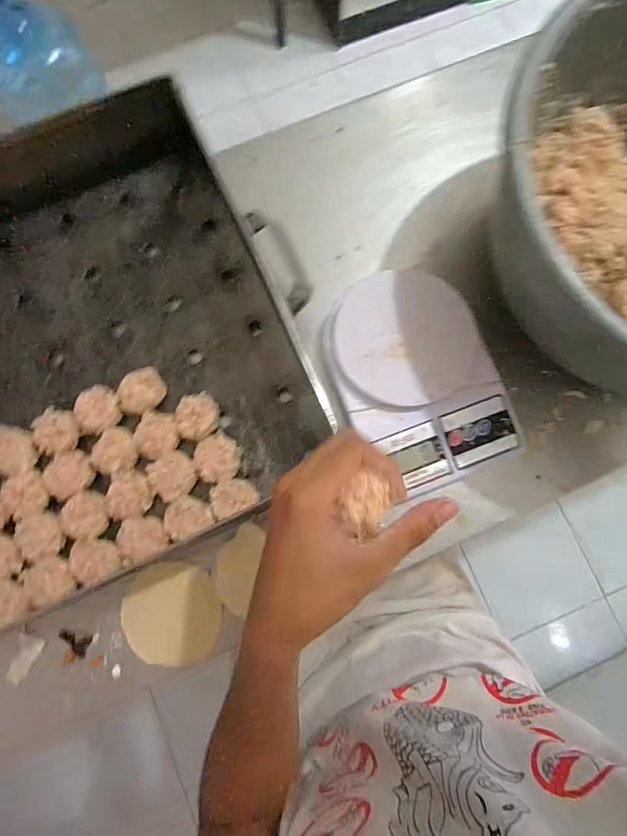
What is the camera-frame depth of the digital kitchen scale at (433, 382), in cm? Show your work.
Edge pixels: (369, 275), (456, 479)
Actual size across the view ≈ 21.1 cm
Size in the image = √((456 - 369)² + (479 - 275)²) = 222 px
Focal length ≈ 440 px
Distance from the camera = focal length × actual size / size in the image = 440 × 21.1 / 222 = 41.8 cm
